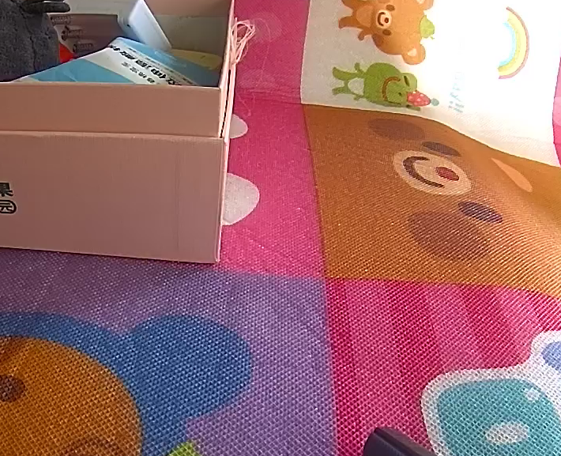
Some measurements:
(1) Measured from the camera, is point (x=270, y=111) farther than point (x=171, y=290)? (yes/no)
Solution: yes
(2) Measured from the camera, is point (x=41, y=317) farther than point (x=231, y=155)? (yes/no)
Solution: no
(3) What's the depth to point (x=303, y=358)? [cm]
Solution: 18.4
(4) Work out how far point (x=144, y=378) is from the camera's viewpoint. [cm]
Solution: 16.7
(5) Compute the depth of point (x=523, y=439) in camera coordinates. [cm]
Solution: 16.0
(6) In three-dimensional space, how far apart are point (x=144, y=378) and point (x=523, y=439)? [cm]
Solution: 11.7
